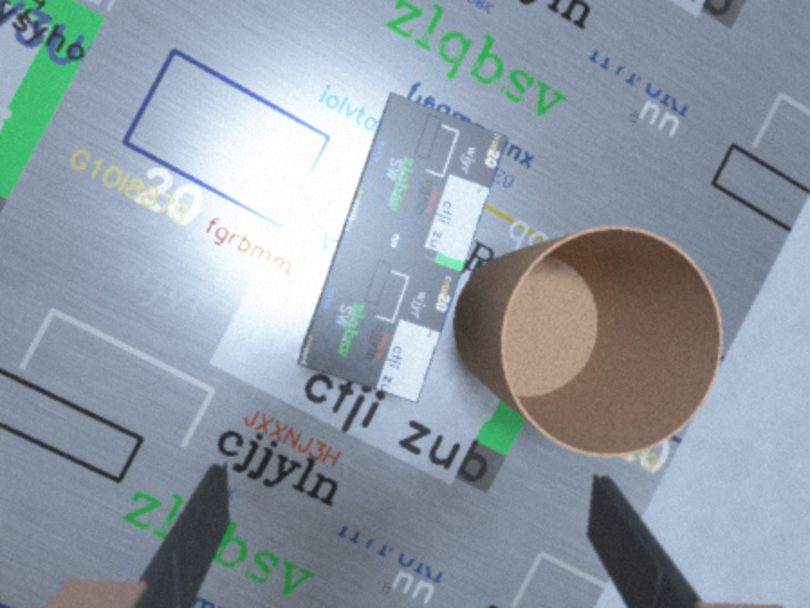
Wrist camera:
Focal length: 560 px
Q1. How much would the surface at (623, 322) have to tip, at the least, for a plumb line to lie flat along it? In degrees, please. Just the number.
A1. 4

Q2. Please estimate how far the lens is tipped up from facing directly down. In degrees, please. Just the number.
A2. 9

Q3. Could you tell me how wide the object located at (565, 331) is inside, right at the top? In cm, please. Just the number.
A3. 9

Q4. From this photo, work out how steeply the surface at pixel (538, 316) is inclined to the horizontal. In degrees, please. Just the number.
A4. 0

